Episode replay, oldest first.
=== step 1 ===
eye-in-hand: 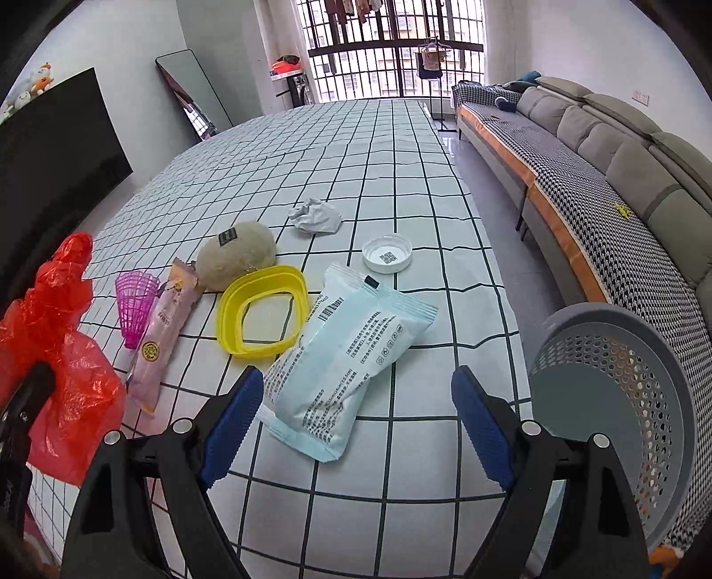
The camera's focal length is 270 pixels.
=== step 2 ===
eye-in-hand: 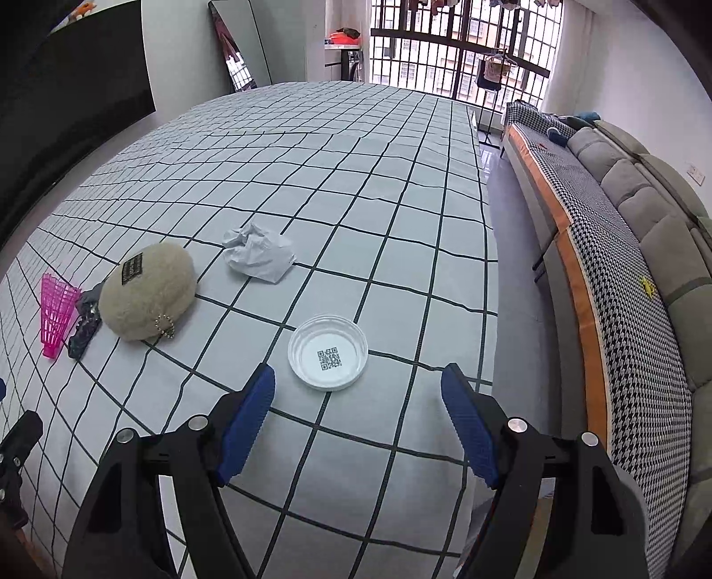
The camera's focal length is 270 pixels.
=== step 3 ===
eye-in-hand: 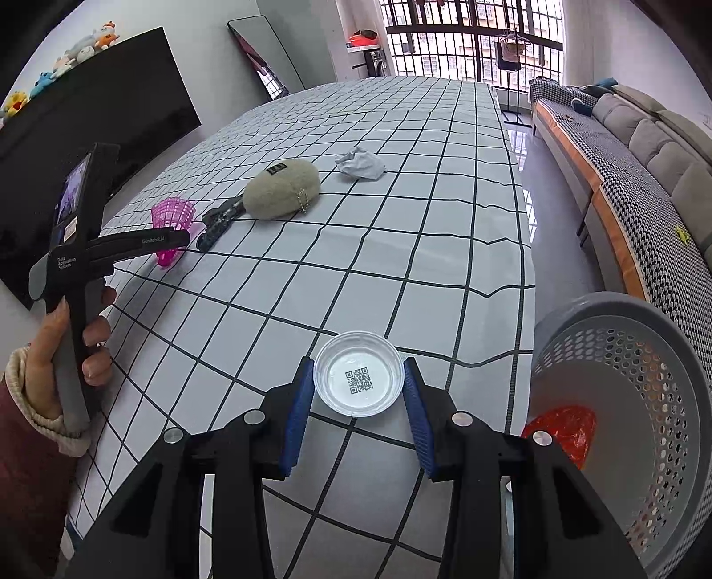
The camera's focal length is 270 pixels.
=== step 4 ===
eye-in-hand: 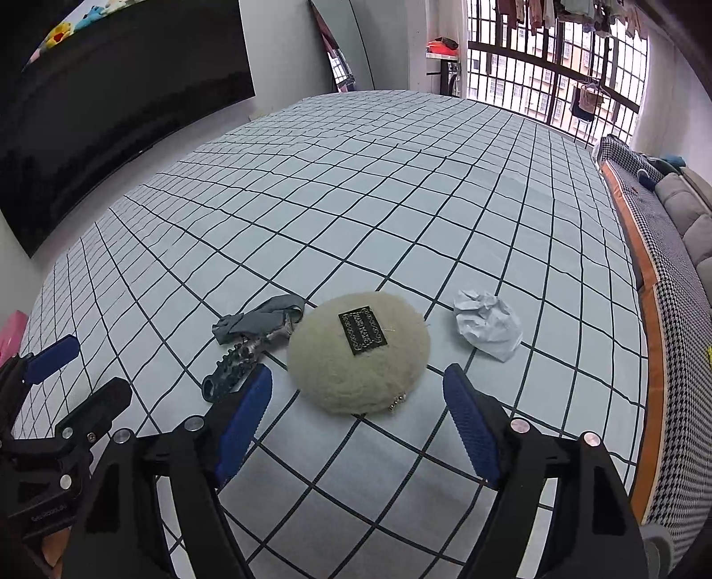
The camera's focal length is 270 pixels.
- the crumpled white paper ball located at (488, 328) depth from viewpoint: 15 centimetres
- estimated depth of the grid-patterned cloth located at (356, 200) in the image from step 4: 27 centimetres
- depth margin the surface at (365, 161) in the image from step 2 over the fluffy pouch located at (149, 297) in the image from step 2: 16 centimetres
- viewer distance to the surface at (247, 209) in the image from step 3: 23 centimetres
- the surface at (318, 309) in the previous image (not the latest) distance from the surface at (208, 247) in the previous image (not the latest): 15 centimetres
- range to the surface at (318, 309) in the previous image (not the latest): 17 centimetres
